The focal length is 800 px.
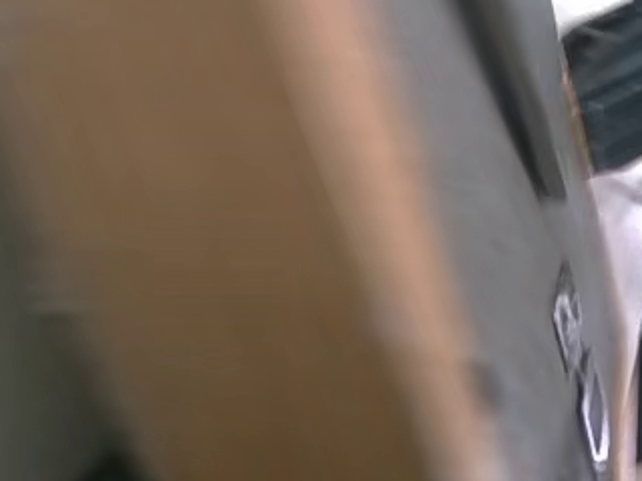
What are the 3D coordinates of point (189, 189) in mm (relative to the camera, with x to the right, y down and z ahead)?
(-9, -3, 58)

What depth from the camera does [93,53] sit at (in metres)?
0.06

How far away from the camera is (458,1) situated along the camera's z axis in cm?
8.2

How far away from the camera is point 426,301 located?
0.06 meters

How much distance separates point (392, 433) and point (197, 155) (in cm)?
2.5

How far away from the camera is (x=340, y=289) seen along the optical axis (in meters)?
0.06

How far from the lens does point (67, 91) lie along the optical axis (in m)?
0.06

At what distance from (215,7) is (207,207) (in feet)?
0.04

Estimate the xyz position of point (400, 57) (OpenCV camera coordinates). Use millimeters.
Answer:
(6, -14, 63)

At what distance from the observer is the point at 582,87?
154 millimetres

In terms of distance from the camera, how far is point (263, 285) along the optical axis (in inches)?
2.27

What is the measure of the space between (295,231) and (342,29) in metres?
0.01

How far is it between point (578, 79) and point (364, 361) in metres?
0.12

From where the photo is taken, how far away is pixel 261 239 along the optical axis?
5.7 cm

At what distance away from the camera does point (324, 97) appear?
5.6cm

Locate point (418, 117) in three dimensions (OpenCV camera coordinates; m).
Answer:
(0.008, -0.010, 0.063)
